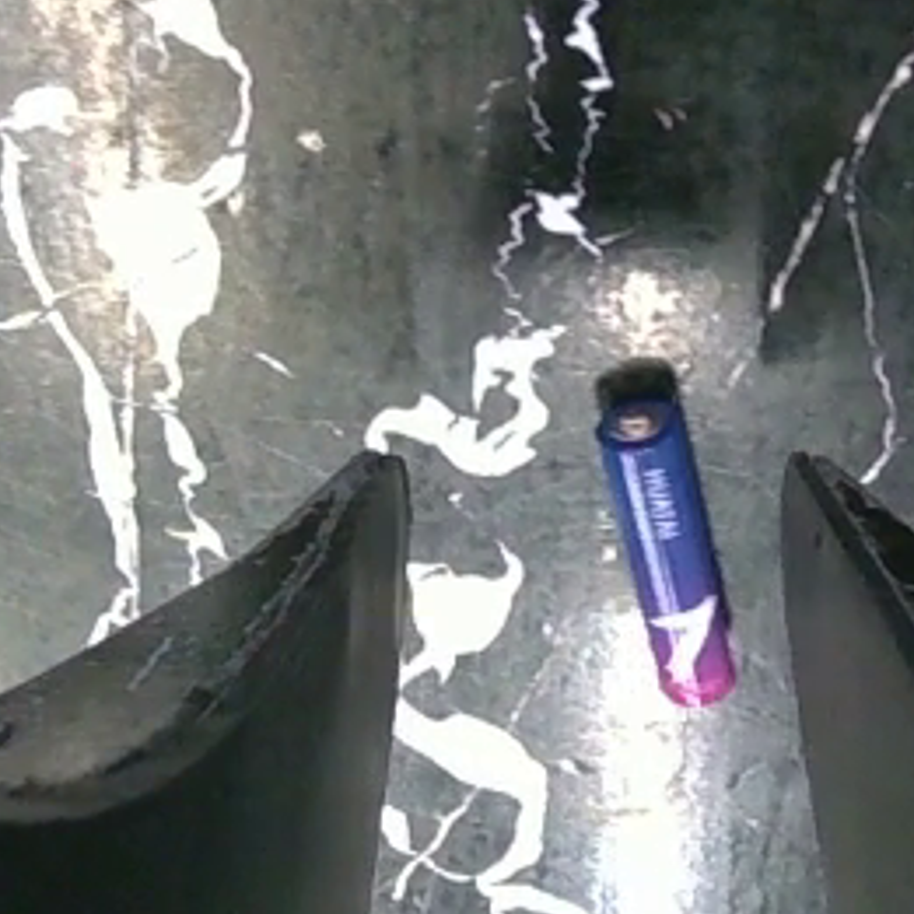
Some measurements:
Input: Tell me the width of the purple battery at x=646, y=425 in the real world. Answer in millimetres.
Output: 10 millimetres wide.
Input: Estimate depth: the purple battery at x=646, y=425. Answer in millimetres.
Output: It's about 162 millimetres away.
